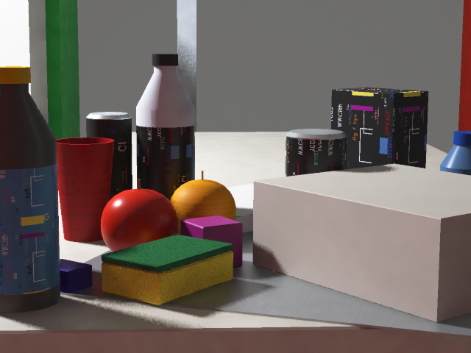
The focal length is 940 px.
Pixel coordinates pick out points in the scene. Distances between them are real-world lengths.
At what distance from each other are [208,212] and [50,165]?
25.7 centimetres

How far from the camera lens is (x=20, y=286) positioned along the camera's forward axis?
0.773 meters

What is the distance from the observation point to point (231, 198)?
3.354ft

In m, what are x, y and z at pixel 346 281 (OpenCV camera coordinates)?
(0.098, 0.092, 0.831)

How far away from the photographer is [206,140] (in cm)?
198.6

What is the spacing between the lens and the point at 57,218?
79.5cm

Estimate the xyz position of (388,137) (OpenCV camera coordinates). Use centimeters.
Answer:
(17.5, -4.4, 108.2)

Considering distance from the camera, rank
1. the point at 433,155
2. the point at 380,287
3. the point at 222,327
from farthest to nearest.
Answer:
the point at 433,155 → the point at 380,287 → the point at 222,327

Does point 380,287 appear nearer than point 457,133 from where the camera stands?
Yes

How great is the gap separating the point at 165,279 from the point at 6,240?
0.446ft

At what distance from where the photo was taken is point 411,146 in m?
1.104

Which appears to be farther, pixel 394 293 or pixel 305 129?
pixel 305 129

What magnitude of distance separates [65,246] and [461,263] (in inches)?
17.55

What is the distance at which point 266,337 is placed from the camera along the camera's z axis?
0.745 metres

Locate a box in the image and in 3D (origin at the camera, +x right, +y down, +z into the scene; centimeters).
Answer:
(372, 235), at (11.6, 5.0, 80.1)

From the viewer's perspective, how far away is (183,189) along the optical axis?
1.015 meters

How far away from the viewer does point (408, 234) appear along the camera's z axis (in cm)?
76.8

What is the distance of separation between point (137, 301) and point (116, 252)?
52 millimetres

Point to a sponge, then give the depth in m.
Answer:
(166,268), 0.797 m
